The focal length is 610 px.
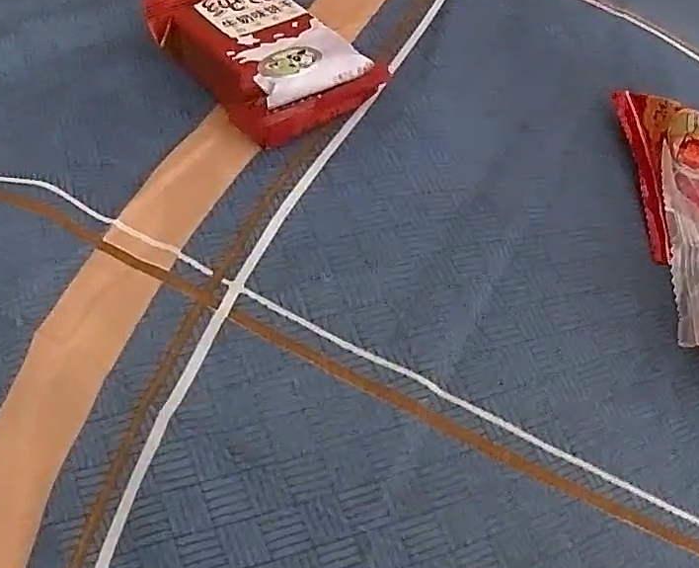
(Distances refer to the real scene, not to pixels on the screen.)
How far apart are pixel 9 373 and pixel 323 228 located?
0.321ft

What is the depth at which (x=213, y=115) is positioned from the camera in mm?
200

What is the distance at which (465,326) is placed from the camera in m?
0.167

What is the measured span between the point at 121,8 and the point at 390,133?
136 mm

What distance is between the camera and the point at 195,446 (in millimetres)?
142

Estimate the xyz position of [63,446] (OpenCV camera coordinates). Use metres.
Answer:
(-0.073, 0.038, 0.138)

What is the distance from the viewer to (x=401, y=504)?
0.140 metres

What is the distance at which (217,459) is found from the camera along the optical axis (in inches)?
5.55

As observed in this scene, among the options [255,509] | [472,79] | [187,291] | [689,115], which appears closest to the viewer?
[255,509]

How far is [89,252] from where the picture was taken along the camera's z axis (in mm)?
168

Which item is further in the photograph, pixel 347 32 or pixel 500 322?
pixel 347 32

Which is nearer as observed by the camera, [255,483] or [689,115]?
[255,483]

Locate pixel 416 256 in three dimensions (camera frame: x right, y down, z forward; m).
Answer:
(0.019, -0.008, 0.177)

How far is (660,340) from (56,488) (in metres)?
0.179

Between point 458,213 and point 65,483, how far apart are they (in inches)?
5.37

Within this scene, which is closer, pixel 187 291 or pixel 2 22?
pixel 187 291

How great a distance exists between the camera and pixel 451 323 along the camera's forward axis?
0.548 ft

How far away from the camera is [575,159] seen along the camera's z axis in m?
0.206

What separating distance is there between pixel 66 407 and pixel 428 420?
95 mm

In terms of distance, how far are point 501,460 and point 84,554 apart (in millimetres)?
108

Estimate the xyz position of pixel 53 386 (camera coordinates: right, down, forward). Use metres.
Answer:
(-0.078, 0.023, 0.146)

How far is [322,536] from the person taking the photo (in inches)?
5.27

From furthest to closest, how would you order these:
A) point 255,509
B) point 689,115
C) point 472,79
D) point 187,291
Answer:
point 472,79, point 689,115, point 187,291, point 255,509
